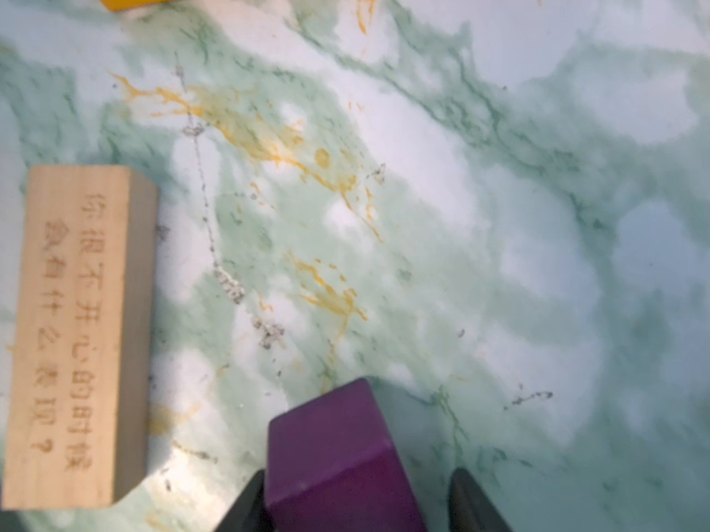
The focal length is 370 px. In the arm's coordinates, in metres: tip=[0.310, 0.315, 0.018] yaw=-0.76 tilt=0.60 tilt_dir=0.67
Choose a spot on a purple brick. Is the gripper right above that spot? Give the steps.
Purple brick: at (340, 501)
Going straight down, the gripper lands at: (353, 490)
Error right in the picture ≈ -0.004 m
Error up in the picture ≈ 0.004 m
Picture right, in the arm's axes = (cos(yaw), sin(yaw)) = (cos(-0.76), sin(-0.76)) = (0.725, -0.689)
Picture up, in the arm's axes = (-sin(yaw), cos(yaw)) = (0.689, 0.725)
Move = error right · picture right + error up · picture up = -0.004 · (0.725, -0.689) + 0.004 · (0.689, 0.725) = (0.000, 0.006) m
New position = tip + move = (0.310, 0.315) + (0.000, 0.006) = (0.310, 0.321) m
Distance to move = √(0.000² + 0.006²) = 0.006 m
Lined up (within 0.02 m)? 0.006 < 0.02, so yes
